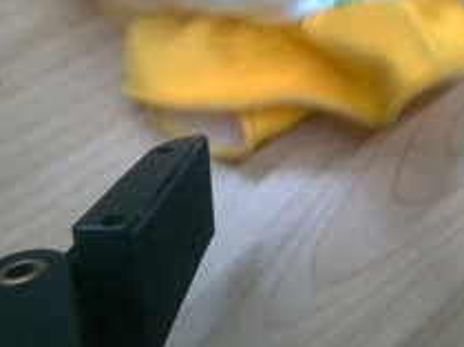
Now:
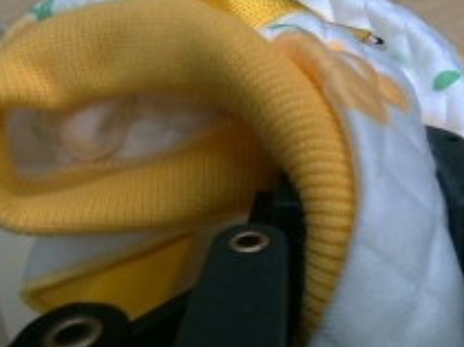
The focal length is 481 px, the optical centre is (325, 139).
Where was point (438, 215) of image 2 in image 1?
moved
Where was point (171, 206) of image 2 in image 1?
out of view
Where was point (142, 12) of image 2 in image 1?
out of view
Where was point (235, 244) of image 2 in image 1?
on the gripper
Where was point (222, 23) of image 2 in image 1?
out of view
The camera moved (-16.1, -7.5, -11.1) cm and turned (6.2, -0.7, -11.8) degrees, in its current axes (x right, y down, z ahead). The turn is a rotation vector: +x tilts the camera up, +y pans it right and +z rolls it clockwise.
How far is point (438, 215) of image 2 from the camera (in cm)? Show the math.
In image 1: it moved, so can't triangulate
Estimated depth ~ 7.8 cm
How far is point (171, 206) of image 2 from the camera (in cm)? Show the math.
In image 1: out of view, so can't triangulate
Estimated depth ~ 10.5 cm
